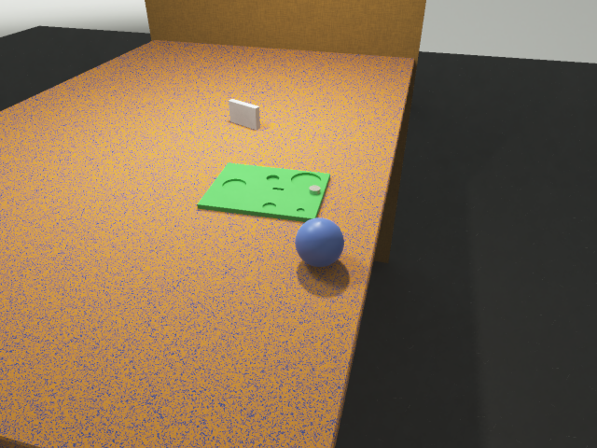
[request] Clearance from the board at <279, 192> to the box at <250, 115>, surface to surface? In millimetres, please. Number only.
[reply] 176
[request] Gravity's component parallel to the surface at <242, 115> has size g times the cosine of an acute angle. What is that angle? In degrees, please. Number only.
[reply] 0
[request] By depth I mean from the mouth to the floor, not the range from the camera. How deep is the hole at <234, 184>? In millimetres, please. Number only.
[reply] 4
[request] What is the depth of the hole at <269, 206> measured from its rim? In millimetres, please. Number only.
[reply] 4
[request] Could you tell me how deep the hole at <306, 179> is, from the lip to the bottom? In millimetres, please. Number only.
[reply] 5
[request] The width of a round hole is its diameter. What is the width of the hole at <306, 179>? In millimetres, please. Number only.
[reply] 54
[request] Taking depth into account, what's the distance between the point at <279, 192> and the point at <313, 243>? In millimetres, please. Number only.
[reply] 211
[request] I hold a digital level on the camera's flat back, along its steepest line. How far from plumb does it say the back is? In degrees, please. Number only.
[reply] 35
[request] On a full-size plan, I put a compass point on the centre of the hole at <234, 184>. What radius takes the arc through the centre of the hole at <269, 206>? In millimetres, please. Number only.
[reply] 95
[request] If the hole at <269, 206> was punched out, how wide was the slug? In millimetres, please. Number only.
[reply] 22
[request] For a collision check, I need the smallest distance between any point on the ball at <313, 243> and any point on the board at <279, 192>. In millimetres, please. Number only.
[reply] 64
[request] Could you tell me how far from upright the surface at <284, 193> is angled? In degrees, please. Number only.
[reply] 88
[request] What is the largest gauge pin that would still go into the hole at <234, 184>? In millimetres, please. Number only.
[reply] 42
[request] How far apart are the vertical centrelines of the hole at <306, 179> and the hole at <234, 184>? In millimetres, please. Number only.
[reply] 127
